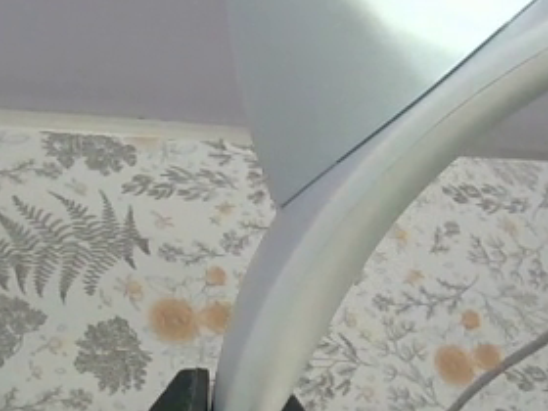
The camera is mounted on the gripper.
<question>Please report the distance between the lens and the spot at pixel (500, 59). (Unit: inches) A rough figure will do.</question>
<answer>around 4 inches</answer>
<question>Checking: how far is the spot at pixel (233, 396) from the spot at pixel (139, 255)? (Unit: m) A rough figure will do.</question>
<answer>around 0.54 meters</answer>
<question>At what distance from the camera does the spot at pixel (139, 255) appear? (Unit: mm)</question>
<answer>around 638 millimeters</answer>
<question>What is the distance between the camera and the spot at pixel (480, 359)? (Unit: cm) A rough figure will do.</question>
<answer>around 71 centimeters</answer>
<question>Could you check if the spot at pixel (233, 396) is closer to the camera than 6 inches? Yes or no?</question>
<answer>yes</answer>
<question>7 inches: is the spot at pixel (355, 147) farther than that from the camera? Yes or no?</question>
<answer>no</answer>
